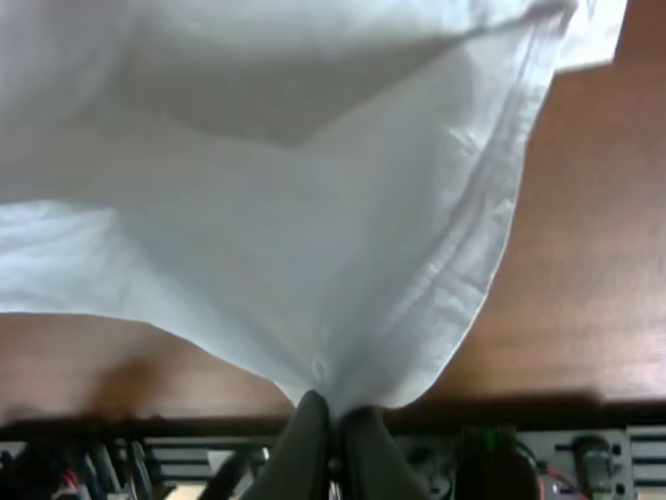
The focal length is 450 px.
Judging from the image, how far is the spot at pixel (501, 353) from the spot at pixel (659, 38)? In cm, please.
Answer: 24.7 cm
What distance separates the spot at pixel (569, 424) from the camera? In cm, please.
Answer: 35.6 cm
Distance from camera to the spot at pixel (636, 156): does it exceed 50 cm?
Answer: No
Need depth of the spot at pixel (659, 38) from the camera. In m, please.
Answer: 0.288 m
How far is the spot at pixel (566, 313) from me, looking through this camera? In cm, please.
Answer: 34.6 cm
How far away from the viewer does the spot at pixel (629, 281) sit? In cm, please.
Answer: 32.8 cm
